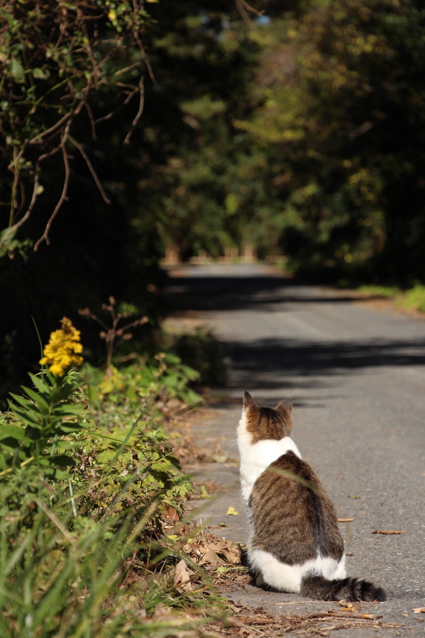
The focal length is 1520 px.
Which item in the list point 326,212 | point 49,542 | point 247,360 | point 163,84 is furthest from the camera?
point 326,212

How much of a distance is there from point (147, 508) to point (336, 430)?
366 inches

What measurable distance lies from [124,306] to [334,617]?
16.7 meters

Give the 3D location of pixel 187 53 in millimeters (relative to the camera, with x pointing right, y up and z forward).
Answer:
(-698, 7522, 43187)

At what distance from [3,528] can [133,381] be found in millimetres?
10333

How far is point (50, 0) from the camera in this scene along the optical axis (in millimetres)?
12711

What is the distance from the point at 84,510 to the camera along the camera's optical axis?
23.0 feet

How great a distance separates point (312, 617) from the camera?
6992 mm

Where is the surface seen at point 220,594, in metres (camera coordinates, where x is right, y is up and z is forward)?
(0.04, -1.38, 7.62)

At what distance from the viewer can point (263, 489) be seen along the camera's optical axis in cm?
789

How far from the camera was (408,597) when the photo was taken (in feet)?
25.0

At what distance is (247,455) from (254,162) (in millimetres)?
67835

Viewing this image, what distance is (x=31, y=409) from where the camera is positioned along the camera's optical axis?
20.7 ft

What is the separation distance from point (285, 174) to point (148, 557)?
67656mm

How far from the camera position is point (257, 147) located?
229 ft

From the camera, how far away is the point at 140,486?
8.02 meters

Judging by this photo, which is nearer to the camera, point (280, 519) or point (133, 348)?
point (280, 519)

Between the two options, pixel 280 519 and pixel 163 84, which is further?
pixel 163 84

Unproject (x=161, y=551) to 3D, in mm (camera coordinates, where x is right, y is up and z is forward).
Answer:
(-249, -1139, 7449)

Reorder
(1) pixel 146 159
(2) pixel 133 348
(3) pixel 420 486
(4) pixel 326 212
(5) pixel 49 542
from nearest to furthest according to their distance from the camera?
(5) pixel 49 542, (3) pixel 420 486, (2) pixel 133 348, (1) pixel 146 159, (4) pixel 326 212

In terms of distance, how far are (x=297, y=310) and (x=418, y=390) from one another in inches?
1068

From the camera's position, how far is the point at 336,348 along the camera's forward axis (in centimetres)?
2973
